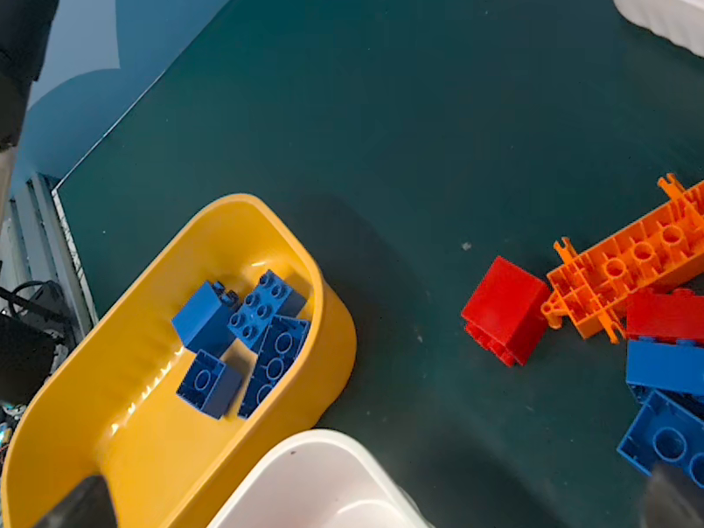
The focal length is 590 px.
[request] Work out how far the point at (540, 324) is from the camera's viewpoint. (Unit: meters)
[reply] 0.327 meters
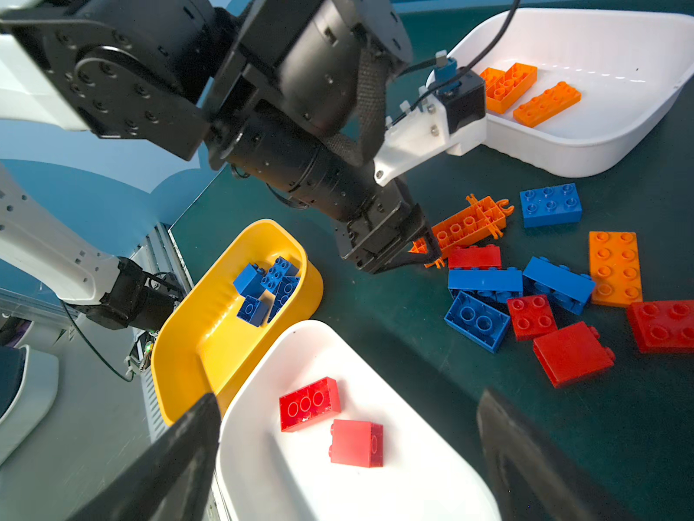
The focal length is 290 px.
[request] Work out how far the point at (594, 88) is from the camera's viewpoint. (Unit: meters)
[reply] 0.340 meters
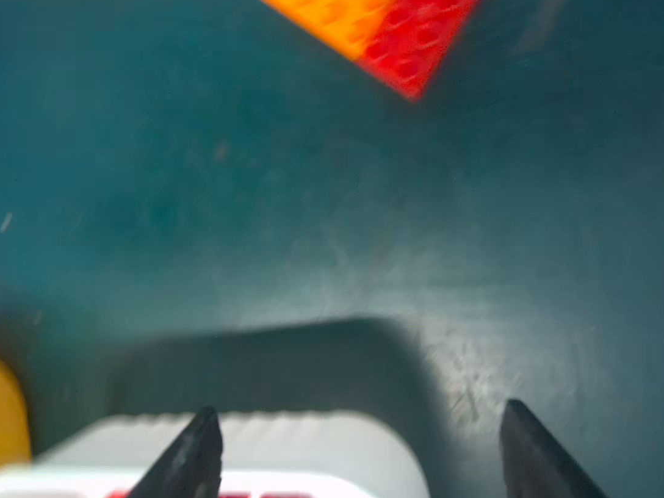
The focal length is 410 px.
[request] Work out how far the point at (309, 135) is from the camera's viewpoint. (Unit: meters)
[reply] 0.211 meters
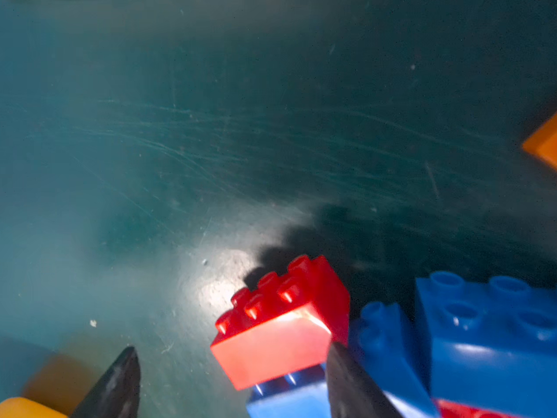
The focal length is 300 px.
[request] Work out how far the point at (347, 90) is from the camera's viewpoint. (Unit: meters)
[reply] 0.106 meters
